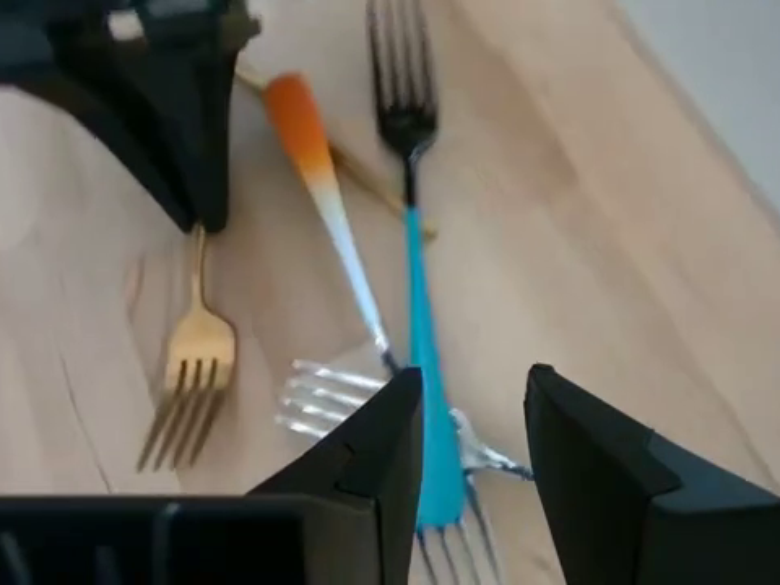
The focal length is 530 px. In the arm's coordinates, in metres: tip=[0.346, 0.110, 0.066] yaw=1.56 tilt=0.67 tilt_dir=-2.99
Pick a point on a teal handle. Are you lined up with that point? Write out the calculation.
Teal handle: at (442, 489)
Going straight down, the gripper lands at: (489, 415)
Error right in the picture ≈ -0.017 m
Error up in the picture ≈ -0.024 m
Picture right, in the arm's axes = (cos(yaw), sin(yaw)) = (cos(1.56), sin(1.56)) = (0.011, 1.000)
Picture up, in the arm's axes = (-sin(yaw), cos(yaw)) = (-1.000, 0.011)
Move = error right * picture right + error up * picture up = -0.017 * (0.011, 1.000) + (-0.024) * (-1.000, 0.011) = (0.024, -0.017) m
Target = tip + move = (0.346, 0.110) + (0.024, -0.017) = (0.370, 0.093) m
Distance to move = sqrt(0.024^2 + (-0.017)^2) = 0.029 m
Lined up (within 0.02 m)? 0.029 >= 0.02, so no
